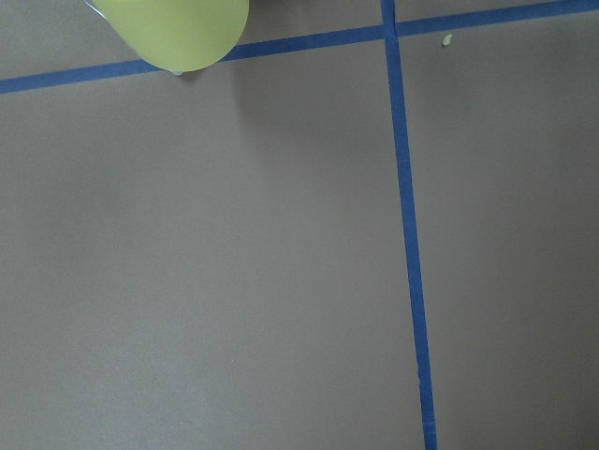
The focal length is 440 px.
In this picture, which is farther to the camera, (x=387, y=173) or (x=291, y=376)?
(x=291, y=376)

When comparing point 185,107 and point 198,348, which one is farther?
point 198,348

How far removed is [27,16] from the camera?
32.3cm

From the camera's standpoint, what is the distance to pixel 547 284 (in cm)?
33.0

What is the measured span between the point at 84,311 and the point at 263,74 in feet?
0.764

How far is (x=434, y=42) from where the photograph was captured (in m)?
0.313

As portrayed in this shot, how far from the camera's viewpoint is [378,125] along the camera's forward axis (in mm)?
322

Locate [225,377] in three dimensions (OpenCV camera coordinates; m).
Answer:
(-0.060, 0.120, 0.350)

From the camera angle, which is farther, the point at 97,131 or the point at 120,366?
the point at 120,366

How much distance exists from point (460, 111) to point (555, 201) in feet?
0.320

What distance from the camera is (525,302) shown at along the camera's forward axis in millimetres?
332

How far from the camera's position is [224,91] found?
0.324 m

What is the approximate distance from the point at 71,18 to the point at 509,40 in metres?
0.321

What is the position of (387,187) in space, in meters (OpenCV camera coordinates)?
(0.065, -0.030, 0.327)

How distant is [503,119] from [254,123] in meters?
0.183

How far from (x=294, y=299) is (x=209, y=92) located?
6.68 inches

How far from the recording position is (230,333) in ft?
1.132

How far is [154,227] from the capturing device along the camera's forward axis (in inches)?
13.30

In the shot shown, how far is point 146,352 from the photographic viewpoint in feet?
1.148

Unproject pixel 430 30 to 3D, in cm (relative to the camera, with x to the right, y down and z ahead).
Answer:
(9.4, -14.2, 31.3)
